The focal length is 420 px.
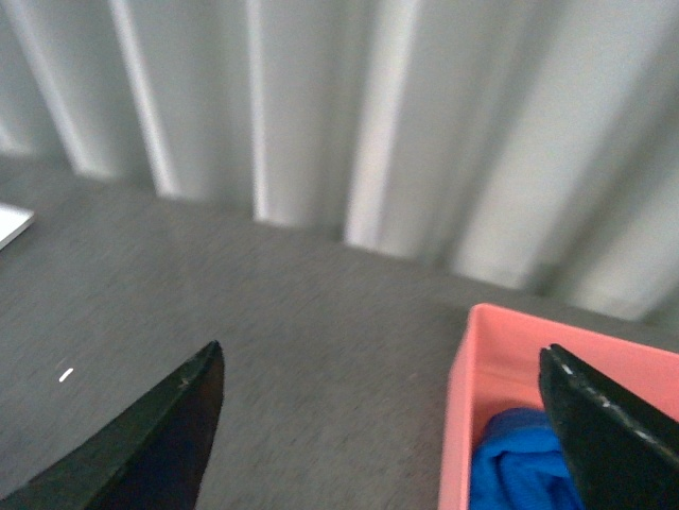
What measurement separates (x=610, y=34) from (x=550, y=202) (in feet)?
0.568

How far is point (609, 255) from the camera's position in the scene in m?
0.518

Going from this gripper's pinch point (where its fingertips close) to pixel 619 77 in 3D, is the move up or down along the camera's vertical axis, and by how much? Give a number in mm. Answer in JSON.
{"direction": "up", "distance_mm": 185}

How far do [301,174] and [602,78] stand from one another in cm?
34.7

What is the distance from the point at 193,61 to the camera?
1.649 ft

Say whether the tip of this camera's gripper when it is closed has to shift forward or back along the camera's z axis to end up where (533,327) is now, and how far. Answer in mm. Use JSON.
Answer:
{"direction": "forward", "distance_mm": 317}

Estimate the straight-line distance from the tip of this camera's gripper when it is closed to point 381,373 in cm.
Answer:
38.7

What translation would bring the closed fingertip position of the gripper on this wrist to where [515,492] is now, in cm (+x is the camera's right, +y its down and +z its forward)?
(13.2, 16.2, 23.2)

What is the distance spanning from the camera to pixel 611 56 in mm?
365

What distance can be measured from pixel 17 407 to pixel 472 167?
0.546 meters

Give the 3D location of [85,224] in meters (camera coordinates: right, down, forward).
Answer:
(-0.368, -0.051, 0.607)

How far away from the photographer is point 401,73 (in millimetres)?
422

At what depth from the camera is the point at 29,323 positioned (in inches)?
18.94

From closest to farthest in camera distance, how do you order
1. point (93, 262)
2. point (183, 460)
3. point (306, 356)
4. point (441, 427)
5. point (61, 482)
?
point (61, 482), point (183, 460), point (441, 427), point (306, 356), point (93, 262)

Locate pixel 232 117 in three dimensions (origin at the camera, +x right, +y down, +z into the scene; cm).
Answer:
(-14.4, -19.2, 56.7)

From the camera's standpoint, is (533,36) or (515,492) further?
(533,36)

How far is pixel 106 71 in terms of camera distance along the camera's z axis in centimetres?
55.9

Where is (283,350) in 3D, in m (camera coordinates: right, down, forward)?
(-0.064, 0.103, 0.483)

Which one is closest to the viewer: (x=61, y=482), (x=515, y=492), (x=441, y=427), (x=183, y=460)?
(x=61, y=482)

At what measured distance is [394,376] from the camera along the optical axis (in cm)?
46.9

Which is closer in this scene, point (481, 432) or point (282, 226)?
point (481, 432)

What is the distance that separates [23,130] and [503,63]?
2.353 ft

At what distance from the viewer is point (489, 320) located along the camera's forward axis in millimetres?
425

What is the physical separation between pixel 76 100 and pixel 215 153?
20.3 centimetres

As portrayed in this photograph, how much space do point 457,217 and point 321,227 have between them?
201mm

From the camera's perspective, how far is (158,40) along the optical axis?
47.7 cm

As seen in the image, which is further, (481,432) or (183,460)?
(481,432)
